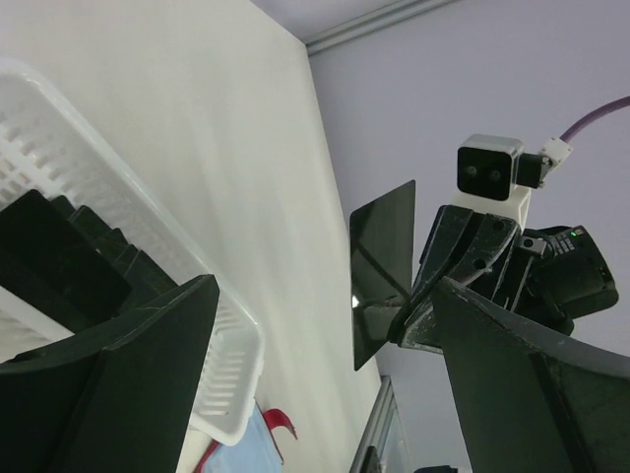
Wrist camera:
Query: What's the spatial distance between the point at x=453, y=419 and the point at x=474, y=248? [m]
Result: Roughly 0.707 metres in a straight line.
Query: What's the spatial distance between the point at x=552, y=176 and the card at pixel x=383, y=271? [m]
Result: Roughly 0.643 metres in a straight line.
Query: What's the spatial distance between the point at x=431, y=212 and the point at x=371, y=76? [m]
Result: Roughly 0.295 metres in a straight line.
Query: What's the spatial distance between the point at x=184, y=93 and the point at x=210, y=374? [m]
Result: Roughly 0.263 metres in a straight line.
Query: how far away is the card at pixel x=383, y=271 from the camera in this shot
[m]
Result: The camera is 0.183 metres from the card at pixel x=383, y=271.
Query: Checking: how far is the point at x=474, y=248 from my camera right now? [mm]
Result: I'd say 261 millimetres.
